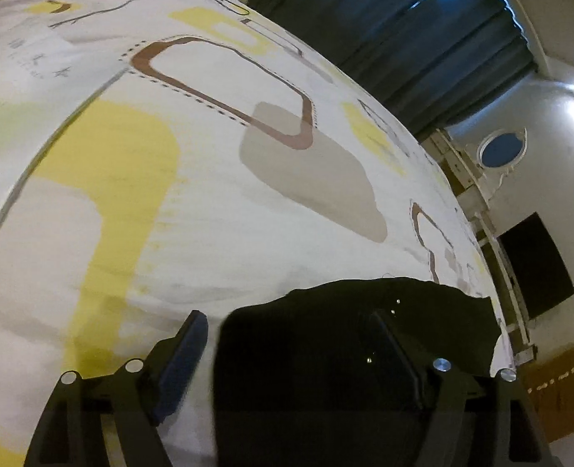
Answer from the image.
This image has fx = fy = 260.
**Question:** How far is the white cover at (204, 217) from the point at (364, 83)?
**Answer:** Roughly 148.8 in.

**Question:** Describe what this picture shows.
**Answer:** A robot gripper is above a piece of black cloth lying on a white fabric surface patterned with yellow, grey and brown shapes.

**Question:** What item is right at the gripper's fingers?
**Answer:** A piece of black cloth is at the gripper's fingers.

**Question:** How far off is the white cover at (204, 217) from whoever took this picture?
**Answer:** Its depth is about 6.3 in.

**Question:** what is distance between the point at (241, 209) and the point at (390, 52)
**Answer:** My estimate is 150.1 in.

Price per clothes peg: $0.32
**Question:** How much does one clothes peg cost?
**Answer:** One clothes peg costs $0.32.

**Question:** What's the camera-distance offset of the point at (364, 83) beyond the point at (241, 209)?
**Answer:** Roughly 113.0 in farther from the camera.

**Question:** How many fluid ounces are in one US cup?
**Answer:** 8 fluid ounces

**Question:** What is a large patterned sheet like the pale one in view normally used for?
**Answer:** Covering a bed

